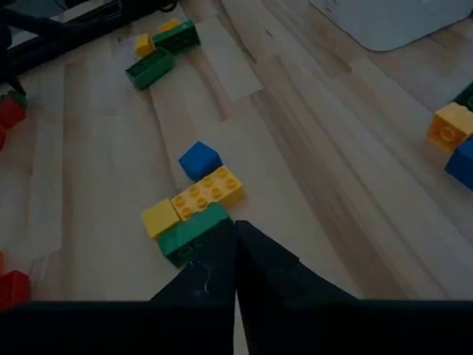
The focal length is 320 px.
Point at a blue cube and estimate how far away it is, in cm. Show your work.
Location: (200, 162)
Edge pixels: (185, 170), (214, 150)
Span in pixels = sqrt((214 - 185)**2 + (170 - 150)**2) = 35 px
True span ~ 3.5 cm
Depth = focal length * true span / span in pixels = 320 * 3.5 / 35 = 32.0 cm
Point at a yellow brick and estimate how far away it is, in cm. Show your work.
Location: (456, 123)
Edge pixels: (440, 108), (464, 139)
Span in pixels = sqrt((464 - 440)**2 + (139 - 108)**2) = 39 px
True span ~ 3.2 cm
Depth = focal length * true span / span in pixels = 320 * 3.2 / 39 = 26.3 cm
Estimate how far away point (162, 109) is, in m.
0.418
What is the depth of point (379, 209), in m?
0.265
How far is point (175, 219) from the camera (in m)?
0.281
